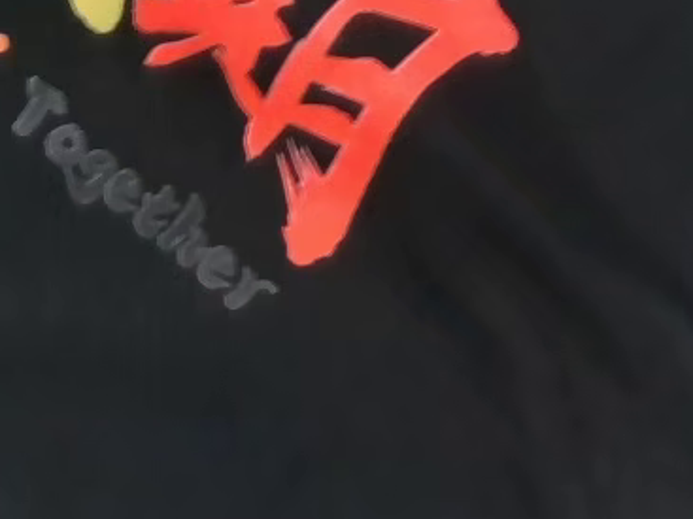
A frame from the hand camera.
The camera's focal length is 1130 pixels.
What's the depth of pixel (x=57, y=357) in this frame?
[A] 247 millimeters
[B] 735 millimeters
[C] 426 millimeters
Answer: [A] 247 millimeters
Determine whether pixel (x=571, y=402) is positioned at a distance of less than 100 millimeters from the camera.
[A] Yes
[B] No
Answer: [B] No
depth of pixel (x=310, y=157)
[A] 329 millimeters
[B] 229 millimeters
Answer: [B] 229 millimeters
